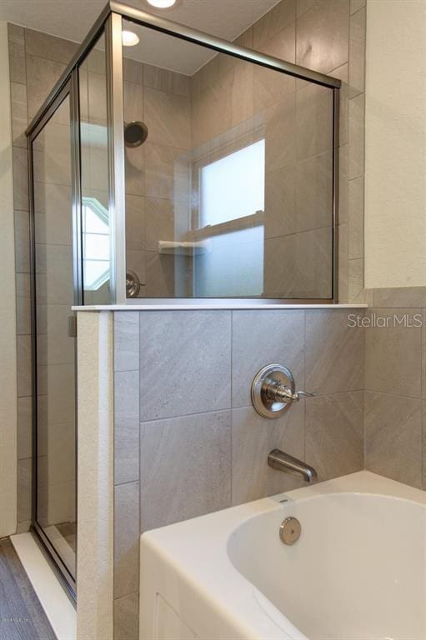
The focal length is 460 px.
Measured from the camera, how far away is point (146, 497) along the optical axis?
1.23m

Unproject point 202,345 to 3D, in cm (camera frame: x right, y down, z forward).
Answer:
(-3, 7, 130)

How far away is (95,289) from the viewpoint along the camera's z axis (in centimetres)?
146

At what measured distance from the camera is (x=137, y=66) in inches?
53.3

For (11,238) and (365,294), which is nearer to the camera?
(365,294)

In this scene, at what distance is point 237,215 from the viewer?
1.63m

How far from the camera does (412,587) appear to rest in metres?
1.32

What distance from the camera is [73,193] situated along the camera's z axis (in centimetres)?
166

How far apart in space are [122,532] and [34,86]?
202cm

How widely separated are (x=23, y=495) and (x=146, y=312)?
149 cm

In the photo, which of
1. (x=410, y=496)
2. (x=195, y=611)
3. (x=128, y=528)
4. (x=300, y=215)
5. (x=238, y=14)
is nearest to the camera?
(x=195, y=611)

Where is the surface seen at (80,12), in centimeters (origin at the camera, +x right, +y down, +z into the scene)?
(-59, -137, 206)

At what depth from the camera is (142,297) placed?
133 centimetres

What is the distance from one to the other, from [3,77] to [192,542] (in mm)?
2135

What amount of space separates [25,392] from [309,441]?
1382 mm

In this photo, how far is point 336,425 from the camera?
1.60m

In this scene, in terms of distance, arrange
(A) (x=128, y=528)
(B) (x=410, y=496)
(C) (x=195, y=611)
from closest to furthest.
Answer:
(C) (x=195, y=611)
(A) (x=128, y=528)
(B) (x=410, y=496)

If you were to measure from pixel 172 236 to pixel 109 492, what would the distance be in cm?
81

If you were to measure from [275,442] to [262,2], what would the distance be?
183 cm

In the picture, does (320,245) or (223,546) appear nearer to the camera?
(223,546)

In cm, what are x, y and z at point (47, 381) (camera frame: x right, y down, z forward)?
(-73, 27, 204)

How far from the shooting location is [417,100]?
146 cm
